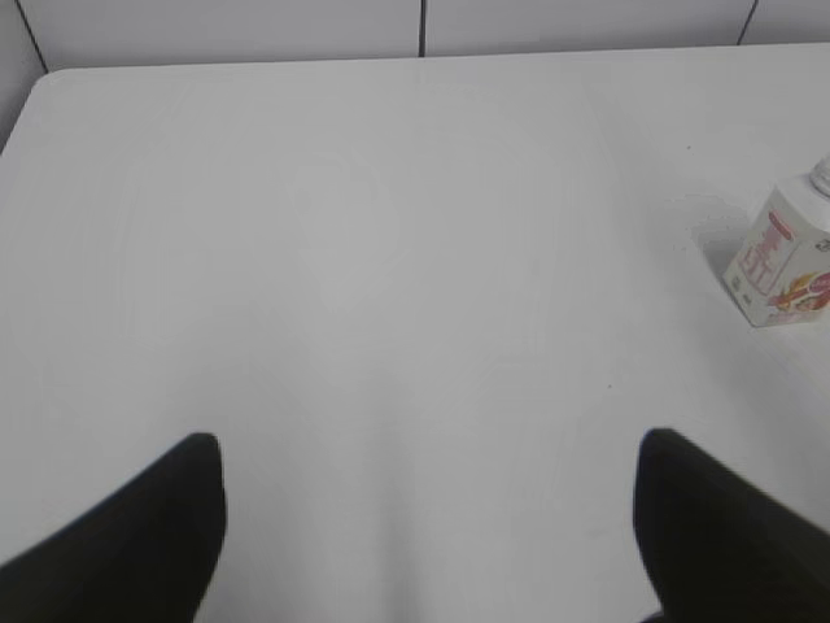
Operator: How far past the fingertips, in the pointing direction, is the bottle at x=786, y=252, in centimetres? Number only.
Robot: 30.2
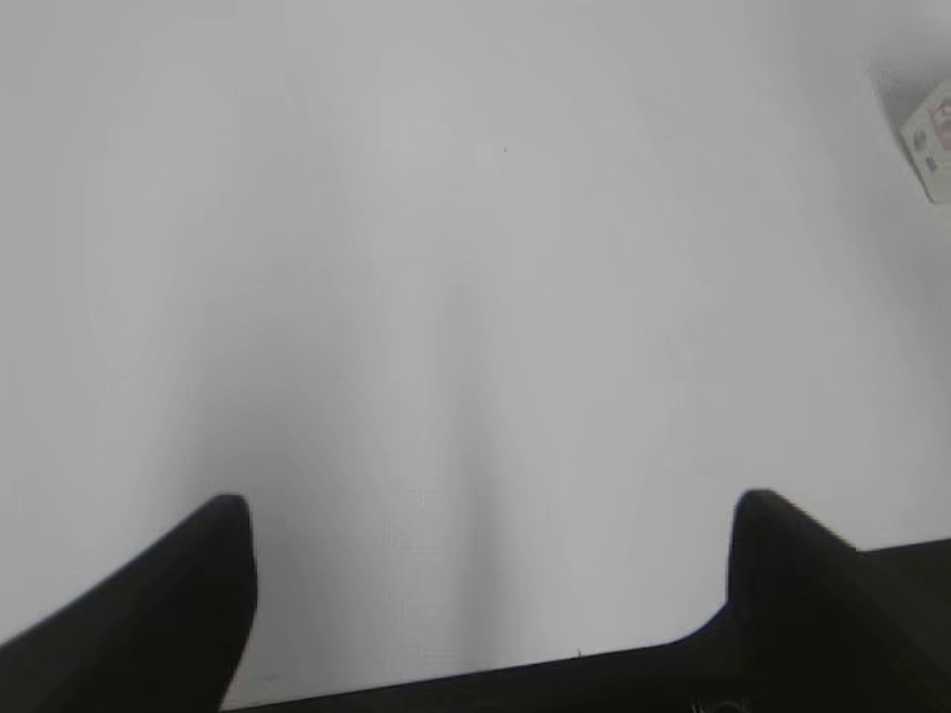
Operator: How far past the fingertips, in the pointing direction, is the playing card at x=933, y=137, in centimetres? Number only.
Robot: 29.5
